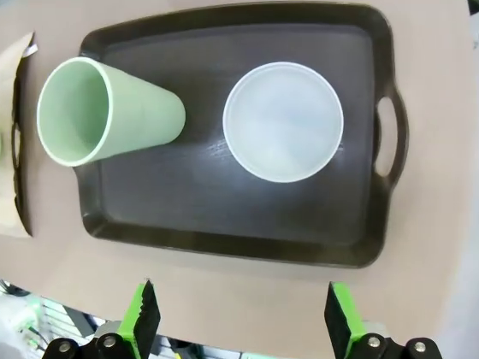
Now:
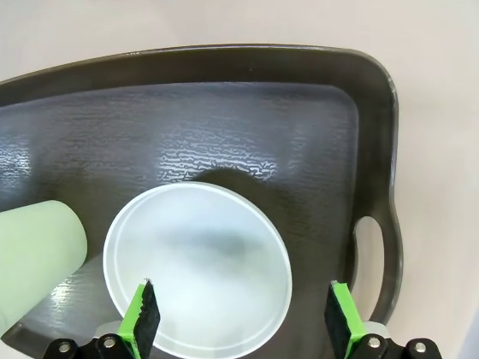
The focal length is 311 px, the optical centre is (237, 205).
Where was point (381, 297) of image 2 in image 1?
[399, 144]
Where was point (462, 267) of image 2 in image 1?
[455, 143]
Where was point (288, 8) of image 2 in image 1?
out of view
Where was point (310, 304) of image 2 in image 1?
[353, 165]
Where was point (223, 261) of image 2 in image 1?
[294, 131]
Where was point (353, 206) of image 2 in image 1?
[374, 95]
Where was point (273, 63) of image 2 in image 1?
[319, 12]
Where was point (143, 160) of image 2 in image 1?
[238, 71]
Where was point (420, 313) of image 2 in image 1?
[431, 177]
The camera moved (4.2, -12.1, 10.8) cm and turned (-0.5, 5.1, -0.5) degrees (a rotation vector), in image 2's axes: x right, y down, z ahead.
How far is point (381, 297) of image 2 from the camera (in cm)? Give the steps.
In image 1: (399, 144)
Lens distortion: too large to triangulate
Depth by eye: about 18.0 cm
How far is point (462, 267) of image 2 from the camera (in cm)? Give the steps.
In image 1: (455, 143)
Lens distortion: too large to triangulate
Depth by eye: about 19.8 cm
